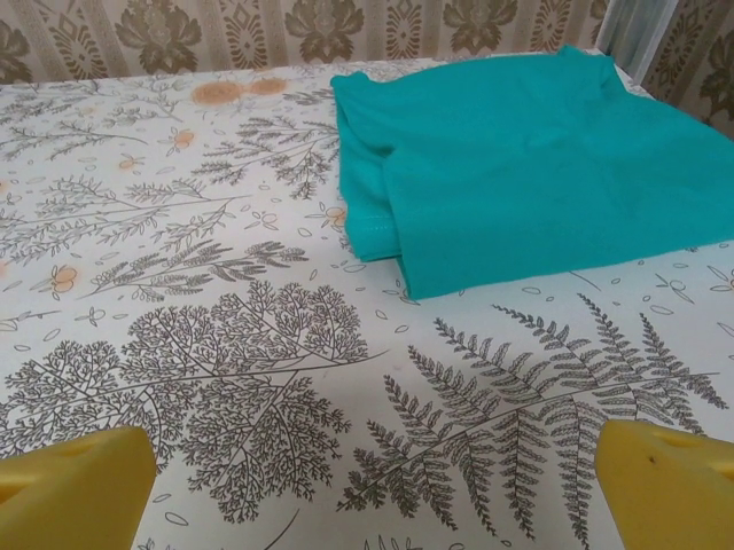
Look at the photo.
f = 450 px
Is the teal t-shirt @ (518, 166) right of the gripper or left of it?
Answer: Right.
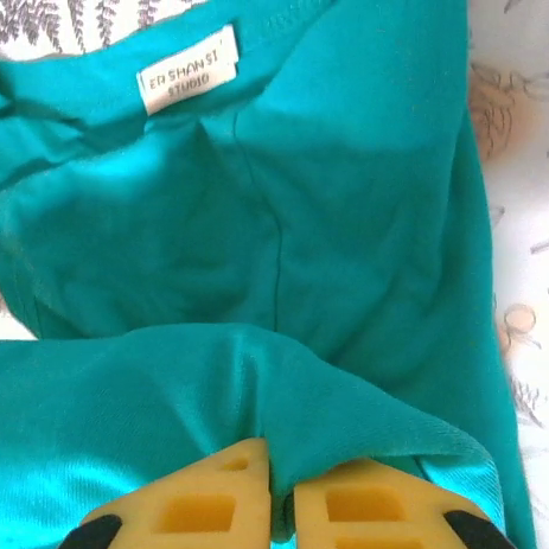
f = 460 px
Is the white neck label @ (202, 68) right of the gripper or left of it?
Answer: Left.
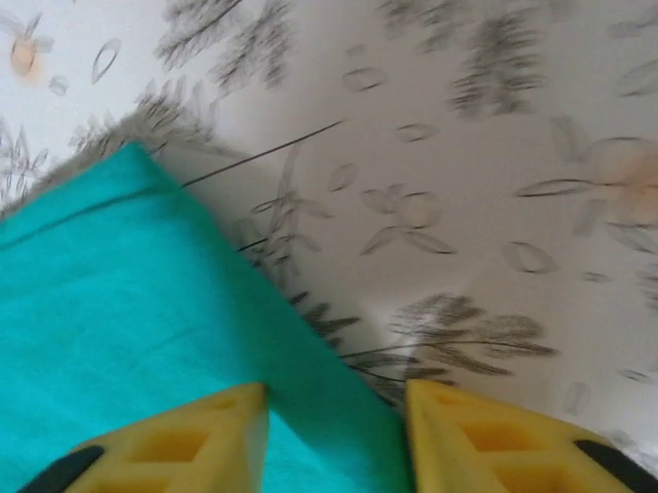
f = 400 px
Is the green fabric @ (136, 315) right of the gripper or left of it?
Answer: Left.
